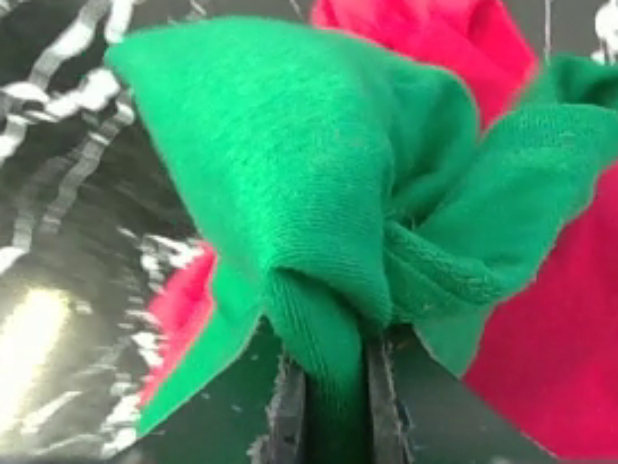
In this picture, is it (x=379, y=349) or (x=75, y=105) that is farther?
(x=75, y=105)

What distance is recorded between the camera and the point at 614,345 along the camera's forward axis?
33.4 centimetres

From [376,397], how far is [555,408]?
9.93 inches

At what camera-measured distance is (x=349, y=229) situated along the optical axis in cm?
11.8

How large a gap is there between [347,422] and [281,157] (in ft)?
0.12

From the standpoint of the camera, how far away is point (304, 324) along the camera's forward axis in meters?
0.11

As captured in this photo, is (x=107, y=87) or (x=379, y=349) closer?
(x=379, y=349)

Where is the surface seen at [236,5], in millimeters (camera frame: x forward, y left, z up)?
(414, 34, 106)

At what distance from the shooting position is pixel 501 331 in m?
0.34

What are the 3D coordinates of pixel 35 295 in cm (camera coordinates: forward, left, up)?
(40.6, 12.3, -2.8)

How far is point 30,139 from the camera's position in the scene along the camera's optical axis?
1.376 ft

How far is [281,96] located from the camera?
0.442 feet

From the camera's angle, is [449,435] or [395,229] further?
[395,229]

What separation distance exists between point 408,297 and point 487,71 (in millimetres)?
255

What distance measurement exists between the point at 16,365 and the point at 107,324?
4.5 centimetres

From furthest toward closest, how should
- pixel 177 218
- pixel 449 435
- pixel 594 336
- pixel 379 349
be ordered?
1. pixel 177 218
2. pixel 594 336
3. pixel 379 349
4. pixel 449 435

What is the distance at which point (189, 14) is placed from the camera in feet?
1.37

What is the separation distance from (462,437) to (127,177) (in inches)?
13.39

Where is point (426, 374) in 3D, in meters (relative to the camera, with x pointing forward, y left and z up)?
(0.104, -0.014, -0.017)

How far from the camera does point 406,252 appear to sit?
0.429 feet

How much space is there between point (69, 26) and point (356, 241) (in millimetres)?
347

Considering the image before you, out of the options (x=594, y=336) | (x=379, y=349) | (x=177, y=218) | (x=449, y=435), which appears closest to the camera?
(x=449, y=435)

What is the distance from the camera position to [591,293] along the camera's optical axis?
0.34m
